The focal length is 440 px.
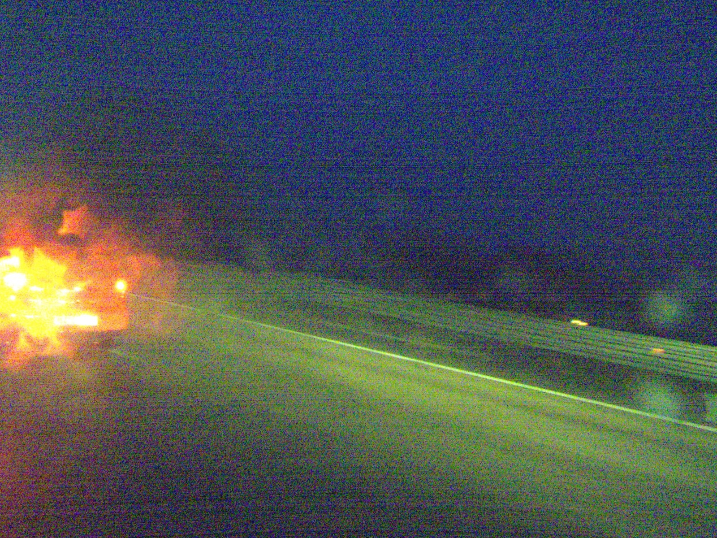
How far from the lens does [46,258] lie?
523 cm

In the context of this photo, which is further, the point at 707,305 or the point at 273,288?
the point at 273,288

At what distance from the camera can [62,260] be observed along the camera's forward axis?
486 centimetres

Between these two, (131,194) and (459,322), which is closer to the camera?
(459,322)

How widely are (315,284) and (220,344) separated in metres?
6.73

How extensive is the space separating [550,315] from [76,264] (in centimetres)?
1000

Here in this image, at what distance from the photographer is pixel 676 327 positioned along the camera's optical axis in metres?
12.5

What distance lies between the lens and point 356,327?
13.8 m

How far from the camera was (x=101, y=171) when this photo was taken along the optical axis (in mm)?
34443

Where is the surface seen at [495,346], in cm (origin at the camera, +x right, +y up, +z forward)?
(393, -214, 1249)

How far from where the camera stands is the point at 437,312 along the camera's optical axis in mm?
12575

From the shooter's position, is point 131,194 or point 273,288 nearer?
point 273,288

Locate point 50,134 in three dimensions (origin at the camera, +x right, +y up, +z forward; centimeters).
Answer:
(-2626, 1102, 3891)

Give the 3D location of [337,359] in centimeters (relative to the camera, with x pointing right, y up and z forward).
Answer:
(-40, -172, 870)

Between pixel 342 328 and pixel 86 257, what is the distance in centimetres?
940

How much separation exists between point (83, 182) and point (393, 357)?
33314 mm

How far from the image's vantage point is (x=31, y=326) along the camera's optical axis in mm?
4706

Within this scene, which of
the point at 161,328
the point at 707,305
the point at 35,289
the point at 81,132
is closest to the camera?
the point at 35,289

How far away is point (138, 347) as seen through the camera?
204 inches

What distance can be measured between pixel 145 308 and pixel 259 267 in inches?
520

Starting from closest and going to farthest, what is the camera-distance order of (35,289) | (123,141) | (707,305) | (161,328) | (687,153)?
1. (687,153)
2. (35,289)
3. (161,328)
4. (707,305)
5. (123,141)

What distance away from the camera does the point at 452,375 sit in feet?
28.5

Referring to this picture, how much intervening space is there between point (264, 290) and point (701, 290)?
13.8 m
